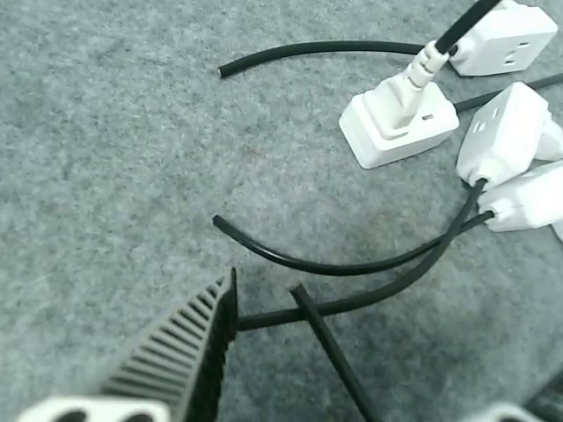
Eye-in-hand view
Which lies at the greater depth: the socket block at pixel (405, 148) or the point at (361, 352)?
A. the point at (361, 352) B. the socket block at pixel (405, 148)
B
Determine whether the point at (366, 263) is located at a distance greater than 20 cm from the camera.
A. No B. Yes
A
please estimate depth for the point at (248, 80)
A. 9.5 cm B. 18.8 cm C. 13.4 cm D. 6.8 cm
B
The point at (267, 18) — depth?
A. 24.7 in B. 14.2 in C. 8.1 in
C
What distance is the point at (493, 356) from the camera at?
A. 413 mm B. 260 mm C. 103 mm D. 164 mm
D
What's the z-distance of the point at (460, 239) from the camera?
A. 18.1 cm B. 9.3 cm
A
